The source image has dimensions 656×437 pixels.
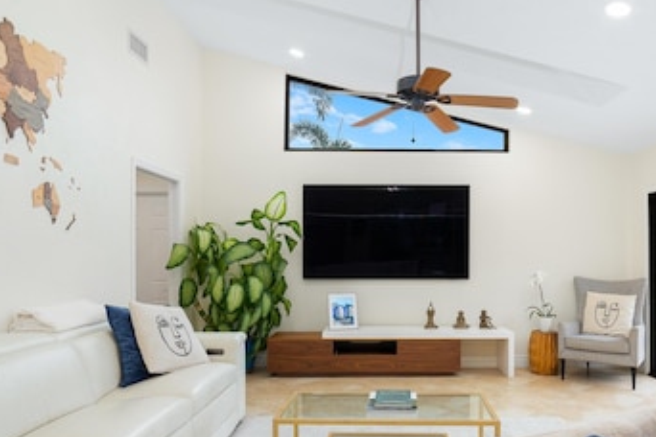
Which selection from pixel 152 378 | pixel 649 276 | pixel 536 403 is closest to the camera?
pixel 152 378

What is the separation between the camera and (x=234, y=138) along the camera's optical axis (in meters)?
5.55

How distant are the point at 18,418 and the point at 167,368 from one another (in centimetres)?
97

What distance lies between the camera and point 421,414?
8.27 feet

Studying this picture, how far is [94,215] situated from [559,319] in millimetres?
4352

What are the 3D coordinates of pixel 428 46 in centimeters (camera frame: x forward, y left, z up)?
(401, -82, 134)

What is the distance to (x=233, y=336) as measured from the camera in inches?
143

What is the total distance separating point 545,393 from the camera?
13.3 feet

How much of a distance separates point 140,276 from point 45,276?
1.98m

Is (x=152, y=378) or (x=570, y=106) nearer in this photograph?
(x=152, y=378)

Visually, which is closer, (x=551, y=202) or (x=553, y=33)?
(x=553, y=33)

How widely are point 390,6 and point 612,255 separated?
11.5 ft

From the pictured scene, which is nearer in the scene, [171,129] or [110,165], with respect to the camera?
[110,165]

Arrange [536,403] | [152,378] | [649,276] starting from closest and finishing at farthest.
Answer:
[152,378] < [536,403] < [649,276]

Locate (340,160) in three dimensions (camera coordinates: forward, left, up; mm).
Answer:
(5436, -169, 601)

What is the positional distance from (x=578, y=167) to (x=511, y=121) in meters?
0.91

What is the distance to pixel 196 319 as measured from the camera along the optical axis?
17.3 feet

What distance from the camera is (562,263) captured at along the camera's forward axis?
510cm

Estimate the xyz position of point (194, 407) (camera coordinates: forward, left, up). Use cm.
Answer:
(267, 68, -99)

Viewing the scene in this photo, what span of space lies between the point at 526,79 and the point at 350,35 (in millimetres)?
1488

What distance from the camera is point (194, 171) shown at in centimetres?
538

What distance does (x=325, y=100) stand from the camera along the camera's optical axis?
554 cm

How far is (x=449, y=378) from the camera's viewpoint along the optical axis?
4.67 meters
